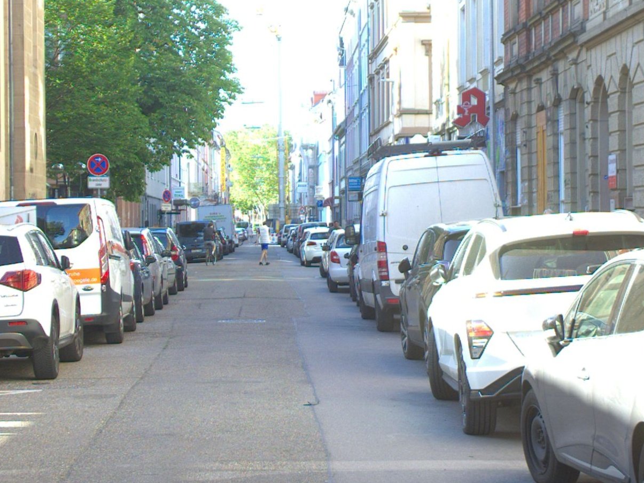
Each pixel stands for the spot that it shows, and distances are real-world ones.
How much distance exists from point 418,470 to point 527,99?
2909 centimetres

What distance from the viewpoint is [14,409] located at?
601 inches

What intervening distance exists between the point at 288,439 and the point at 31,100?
1472 inches

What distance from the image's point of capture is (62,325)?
1817cm

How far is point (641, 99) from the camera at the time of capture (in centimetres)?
2895

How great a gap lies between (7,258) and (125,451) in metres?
6.07

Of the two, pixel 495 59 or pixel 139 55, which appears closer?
pixel 495 59

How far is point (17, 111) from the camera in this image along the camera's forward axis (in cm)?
4854

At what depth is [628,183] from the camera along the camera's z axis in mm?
29298

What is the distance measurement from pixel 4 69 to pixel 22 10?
20.2 ft

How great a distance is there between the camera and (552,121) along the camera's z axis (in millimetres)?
37719

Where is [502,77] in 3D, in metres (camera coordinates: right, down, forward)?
(4.44, -4.02, 45.33)

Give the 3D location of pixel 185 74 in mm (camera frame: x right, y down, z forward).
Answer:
(-4918, -5988, 66029)

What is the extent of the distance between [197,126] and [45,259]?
1894 inches

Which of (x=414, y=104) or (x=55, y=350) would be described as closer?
(x=55, y=350)

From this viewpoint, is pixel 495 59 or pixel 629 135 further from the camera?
pixel 495 59

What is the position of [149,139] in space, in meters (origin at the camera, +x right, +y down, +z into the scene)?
(-5.50, -3.25, 58.40)

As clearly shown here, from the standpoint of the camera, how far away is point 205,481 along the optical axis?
10832 millimetres

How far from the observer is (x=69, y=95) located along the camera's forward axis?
189 ft

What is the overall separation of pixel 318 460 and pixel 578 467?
2.15 m

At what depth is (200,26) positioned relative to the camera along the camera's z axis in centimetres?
7037

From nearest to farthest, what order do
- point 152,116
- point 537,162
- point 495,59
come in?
point 537,162
point 495,59
point 152,116

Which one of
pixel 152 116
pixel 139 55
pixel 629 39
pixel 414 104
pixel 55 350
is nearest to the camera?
pixel 55 350
